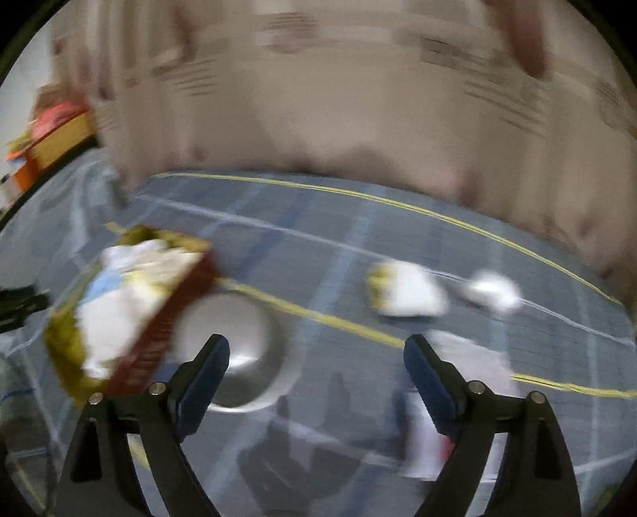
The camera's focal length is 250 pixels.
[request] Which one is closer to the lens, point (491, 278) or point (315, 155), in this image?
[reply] Point (491, 278)
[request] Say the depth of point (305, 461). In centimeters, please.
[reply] 14.7cm
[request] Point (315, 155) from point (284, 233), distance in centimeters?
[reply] 15.5cm
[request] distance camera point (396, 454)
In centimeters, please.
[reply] 14.7cm
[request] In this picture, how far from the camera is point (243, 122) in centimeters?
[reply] 37.9cm
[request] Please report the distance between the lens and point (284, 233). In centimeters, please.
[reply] 33.2cm
